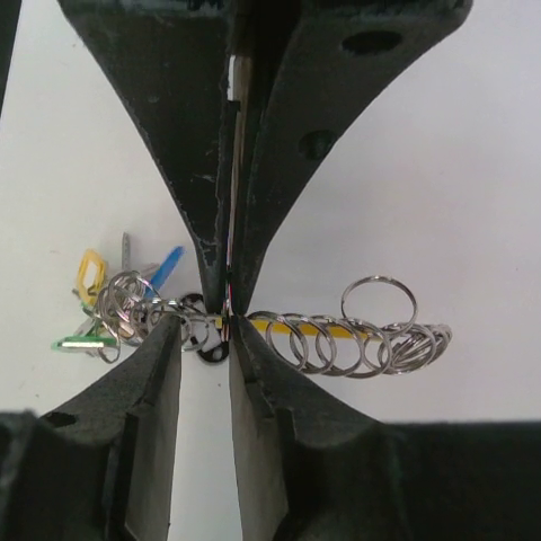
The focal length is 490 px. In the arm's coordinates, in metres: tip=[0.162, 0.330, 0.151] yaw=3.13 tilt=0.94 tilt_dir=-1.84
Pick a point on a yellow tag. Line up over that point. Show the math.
Yellow tag: at (90, 278)
Where the gripper would land: (123, 300)
Gap right in the picture ≈ -0.020 m
Gap up in the picture ≈ 0.013 m
Picture right, in the arm's axes = (cos(yaw), sin(yaw)) = (cos(3.13), sin(3.13)) = (-1.000, 0.012)
Picture up, in the arm's axes = (-sin(yaw), cos(yaw)) = (-0.012, -1.000)
Move = gap right × picture right + gap up × picture up = -0.020 × (-1.000, 0.012) + 0.013 × (-0.012, -1.000) = (0.020, -0.013) m
Target = tip + move = (0.162, 0.330) + (0.020, -0.013) = (0.182, 0.317) m
Distance to move = √(0.020² + (-0.013)²) = 0.024 m
Already lined up (within 0.02 m)? 0.024 ≥ 0.02, so no
